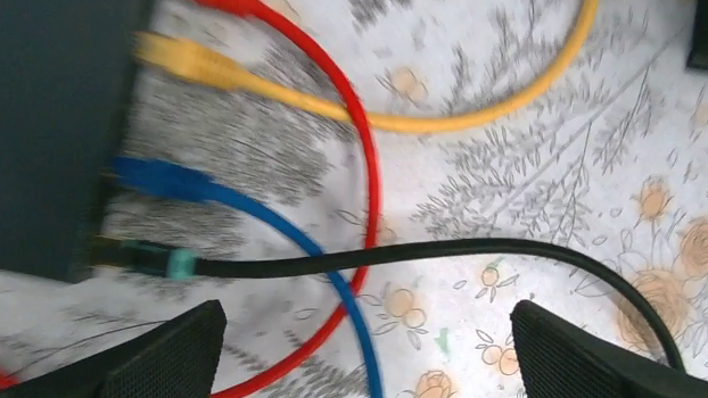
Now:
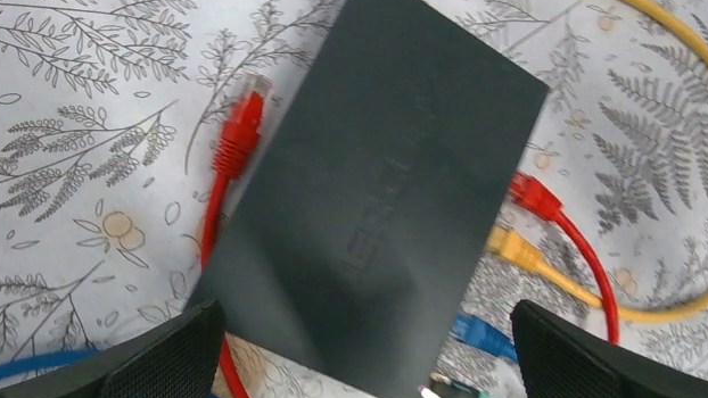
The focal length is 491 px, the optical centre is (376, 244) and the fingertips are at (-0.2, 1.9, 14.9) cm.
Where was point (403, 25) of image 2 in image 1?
out of view
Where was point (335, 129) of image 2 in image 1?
out of view
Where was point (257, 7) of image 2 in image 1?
out of view
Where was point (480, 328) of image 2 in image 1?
[160, 170]
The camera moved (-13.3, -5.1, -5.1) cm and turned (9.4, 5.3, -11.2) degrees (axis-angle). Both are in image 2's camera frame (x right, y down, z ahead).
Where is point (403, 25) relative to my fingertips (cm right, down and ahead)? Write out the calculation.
Match in image 1: out of view, so can't triangulate
Depth by eye ~ 20.6 cm
Right of the camera = (x - centre x) * depth / focal length = (403 - 376) * 20.6 / 491 = 1.1 cm
Down from the camera = (y - centre y) * depth / focal length = (25 - 244) * 20.6 / 491 = -9.2 cm
From the fingertips = (right, down, depth) - fingertips = (1.1, -9.2, 20.6) - (-0.2, 1.9, 14.9) = (1.3, -11.1, 5.7) cm
Would closing now pinch that exact spot? no
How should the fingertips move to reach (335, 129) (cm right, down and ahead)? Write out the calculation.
Match in image 1: out of view, so can't triangulate
Depth by eye ~ 19.7 cm
Right of the camera = (x - centre x) * depth / focal length = (335 - 376) * 19.7 / 491 = -1.6 cm
Down from the camera = (y - centre y) * depth / focal length = (129 - 244) * 19.7 / 491 = -4.6 cm
From the fingertips = (right, down, depth) - fingertips = (-1.6, -4.6, 19.7) - (-0.2, 1.9, 14.9) = (-1.4, -6.5, 4.8) cm
Would closing now pinch that exact spot? no
